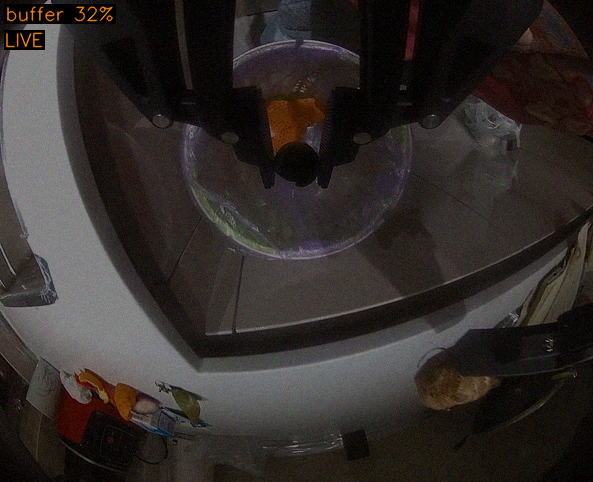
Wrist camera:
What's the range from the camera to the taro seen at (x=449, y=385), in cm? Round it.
About 6 cm
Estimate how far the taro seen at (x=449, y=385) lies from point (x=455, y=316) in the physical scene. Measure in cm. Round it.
About 16 cm
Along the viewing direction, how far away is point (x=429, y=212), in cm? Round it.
About 36 cm
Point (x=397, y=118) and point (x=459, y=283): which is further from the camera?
Point (x=459, y=283)
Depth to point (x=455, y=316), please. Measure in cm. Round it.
About 18 cm
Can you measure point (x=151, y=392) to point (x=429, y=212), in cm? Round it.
About 53 cm
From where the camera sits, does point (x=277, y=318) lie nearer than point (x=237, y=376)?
No
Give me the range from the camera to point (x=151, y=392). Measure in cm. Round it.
About 21 cm
